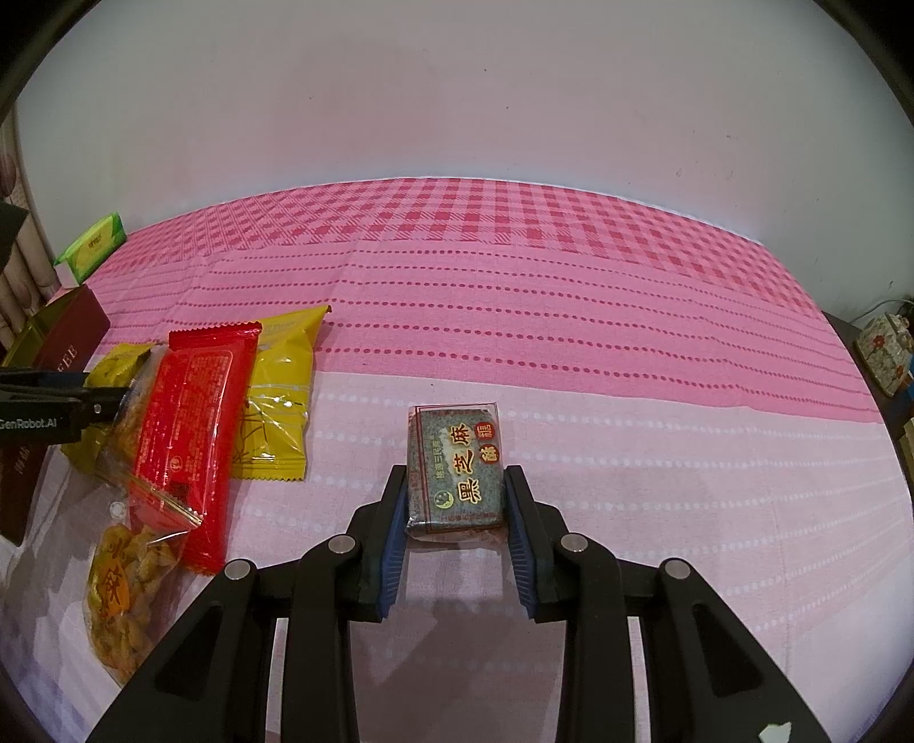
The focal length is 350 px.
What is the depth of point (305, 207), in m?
0.32
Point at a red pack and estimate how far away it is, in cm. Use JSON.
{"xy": [192, 422], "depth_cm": 11.7}
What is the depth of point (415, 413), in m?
0.12
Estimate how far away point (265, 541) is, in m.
0.11
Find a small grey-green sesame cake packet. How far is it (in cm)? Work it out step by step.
Pixel: (455, 444)
Edges: (408, 473), (502, 472)
Apparent size = √((502 − 408)² + (473 − 472)²) = 94 px
True size ≈ 3.0 cm
Depth = focal length × true size / apparent size = 350 × 3.0 / 94 = 11.2 cm
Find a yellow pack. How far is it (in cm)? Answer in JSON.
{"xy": [274, 416], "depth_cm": 13.4}
